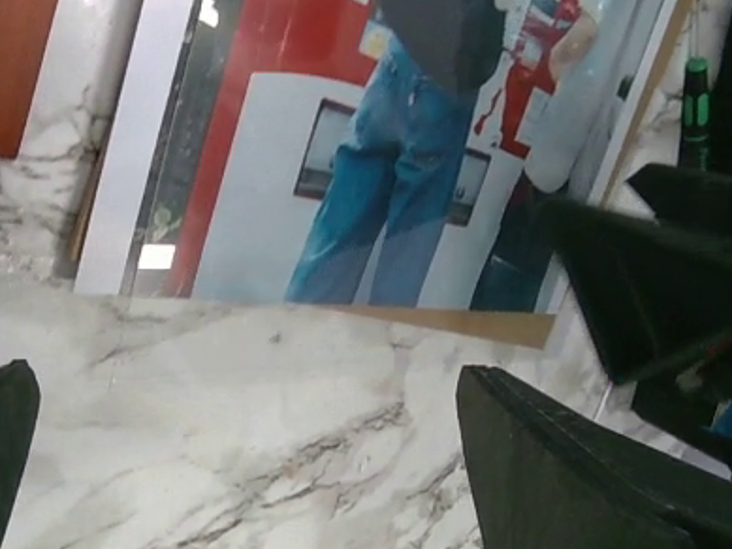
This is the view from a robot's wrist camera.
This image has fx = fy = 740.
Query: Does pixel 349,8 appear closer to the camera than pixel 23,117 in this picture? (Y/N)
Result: N
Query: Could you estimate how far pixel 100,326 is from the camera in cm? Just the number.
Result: 20.4
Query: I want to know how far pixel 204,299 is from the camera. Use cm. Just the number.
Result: 23.1
